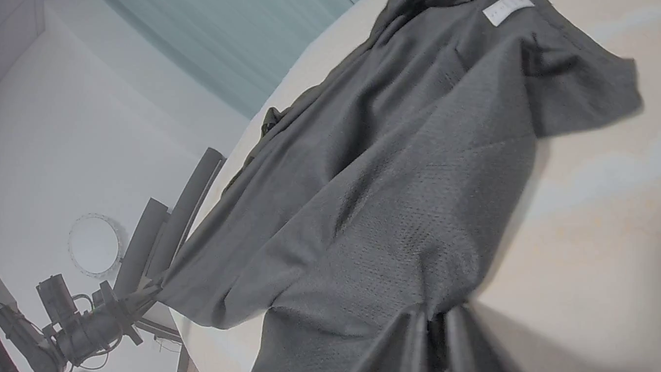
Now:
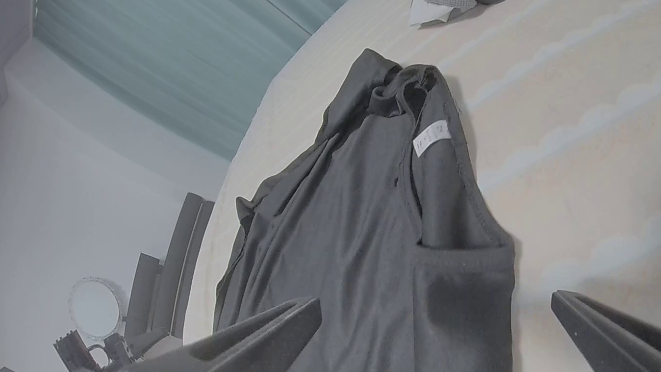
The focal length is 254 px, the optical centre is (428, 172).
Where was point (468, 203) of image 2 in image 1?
[582, 47]
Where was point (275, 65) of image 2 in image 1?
[315, 31]
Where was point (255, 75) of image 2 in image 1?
[294, 39]
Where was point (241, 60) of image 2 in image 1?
[282, 21]
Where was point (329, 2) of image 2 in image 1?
out of view
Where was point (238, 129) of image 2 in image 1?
[267, 92]
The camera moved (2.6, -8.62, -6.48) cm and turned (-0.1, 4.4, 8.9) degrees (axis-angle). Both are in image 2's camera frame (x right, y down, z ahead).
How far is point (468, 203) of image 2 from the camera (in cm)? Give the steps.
Same point in image 1: (582, 47)
Lens distortion: too large to triangulate
Estimated depth: about 16.6 cm
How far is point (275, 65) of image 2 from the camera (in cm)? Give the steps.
Same point in image 1: (315, 31)
Lens distortion: too large to triangulate
Estimated depth: about 147.5 cm
